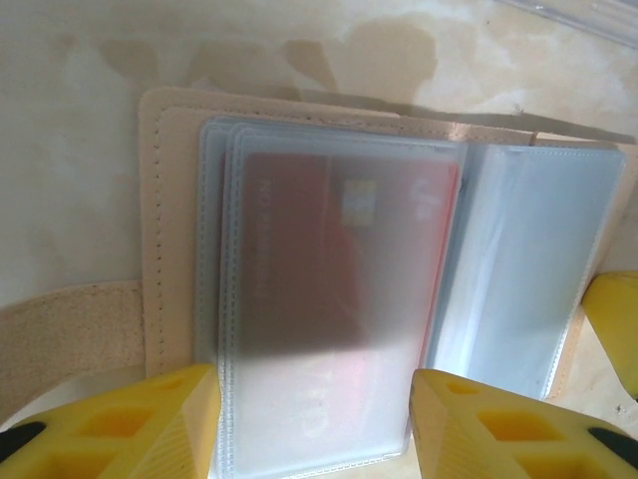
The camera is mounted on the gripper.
Let me know the depth of the sleeve seen at (232, 329). Give it in millimeters. A rough figure will do. Answer: 95
Q: distance between the sleeve seen at (232, 329) and the point at (20, 48)? Give it in millimeters. A rough figure will do. Answer: 69
Depth to the point at (97, 278), please. Give it in millimeters. A rough figure will do. Answer: 86
